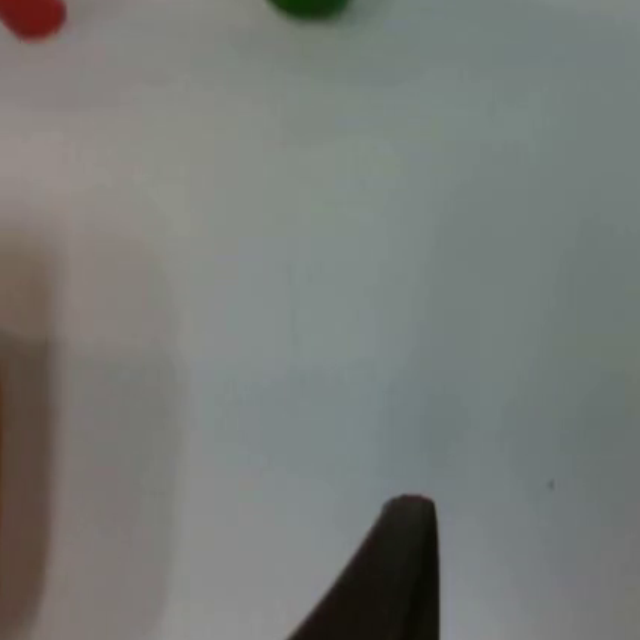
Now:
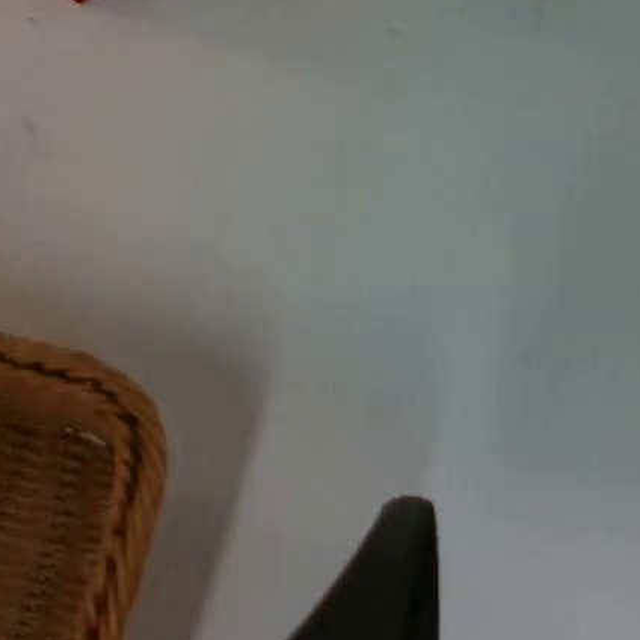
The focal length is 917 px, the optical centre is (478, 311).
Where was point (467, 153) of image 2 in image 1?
[244, 195]
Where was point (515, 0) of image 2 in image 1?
[285, 48]
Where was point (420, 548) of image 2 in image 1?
on the gripper
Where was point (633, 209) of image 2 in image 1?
[414, 239]
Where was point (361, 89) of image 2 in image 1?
[129, 139]
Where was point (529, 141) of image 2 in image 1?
[307, 180]
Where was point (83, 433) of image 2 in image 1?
out of view
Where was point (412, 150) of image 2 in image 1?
[187, 196]
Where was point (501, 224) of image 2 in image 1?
[284, 263]
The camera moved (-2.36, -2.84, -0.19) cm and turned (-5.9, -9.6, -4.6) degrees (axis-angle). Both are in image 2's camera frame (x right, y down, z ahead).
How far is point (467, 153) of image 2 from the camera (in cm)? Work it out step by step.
In image 1: (244, 195)
Lens distortion: small
Corrected for the turn = (244, 195) rotated by (5.9, 9.6, 4.6) degrees = (413, 90)
Disparity in y = 90 - 153 = -63 px
Pixels from centre = 90 - 311 = -221 px
Depth = (focal length * move down - pixels from centre * move ahead) / disparity = (917 * (-2.84) - (-221) * (-0.19)) / (-63) = (-2604.28 - 41.99) / (-63) = -2646.27 / (-63) = 42.0 cm
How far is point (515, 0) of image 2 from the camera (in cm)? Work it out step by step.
In image 1: (285, 48)
Lens distortion: small
Corrected for the turn = (285, 48) rotated by (5.9, 9.6, 4.6) degrees = (463, -60)
Disparity in y = -60 - 0 = -60 px
Pixels from centre = -60 - 311 = -371 px
Depth = (focal length * move down - pixels from centre * move ahead) / disparity = (917 * (-2.84) - (-371) * (-0.19)) / (-60) = (-2604.28 - 70.49) / (-60) = -2674.77 / (-60) = 44.6 cm
